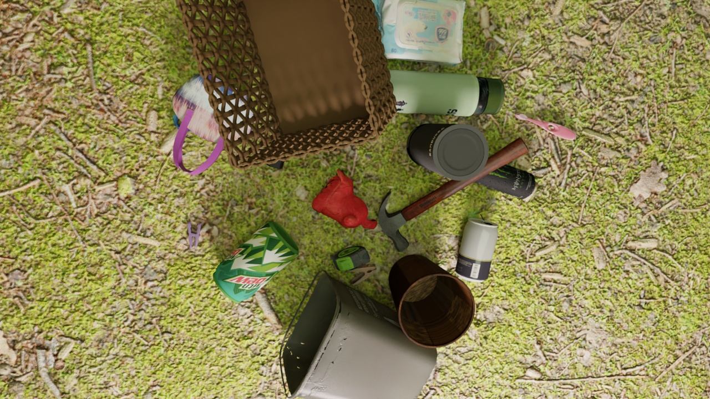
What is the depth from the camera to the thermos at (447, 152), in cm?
85.1
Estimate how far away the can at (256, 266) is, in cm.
92.4
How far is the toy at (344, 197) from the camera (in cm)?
93.1
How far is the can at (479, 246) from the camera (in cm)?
98.4
